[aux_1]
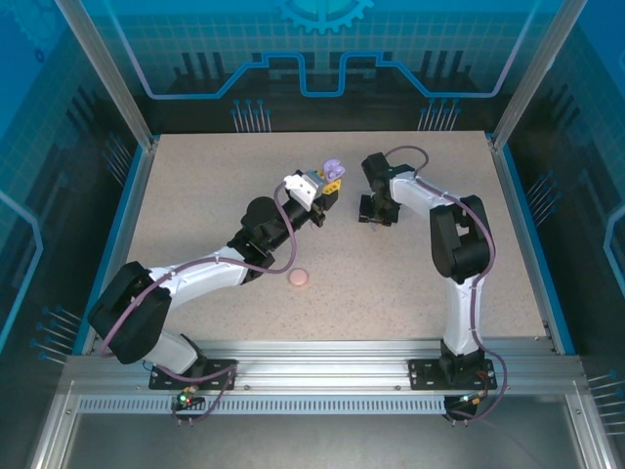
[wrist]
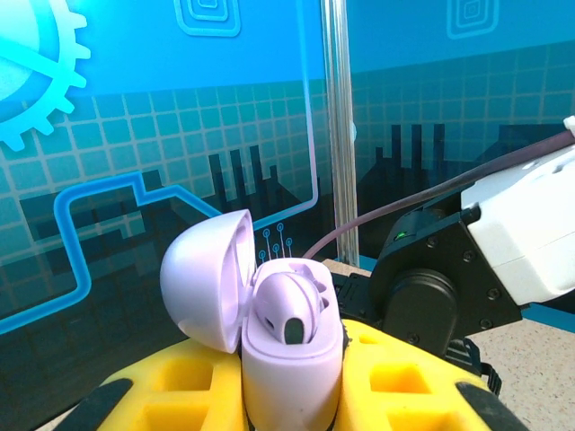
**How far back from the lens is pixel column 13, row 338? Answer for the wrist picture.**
16.7 in

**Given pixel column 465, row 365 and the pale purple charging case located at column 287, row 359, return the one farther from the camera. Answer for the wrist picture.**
pixel column 465, row 365

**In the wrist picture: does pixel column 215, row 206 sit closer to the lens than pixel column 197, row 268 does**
no

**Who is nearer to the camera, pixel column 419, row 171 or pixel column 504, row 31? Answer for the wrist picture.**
pixel column 504, row 31

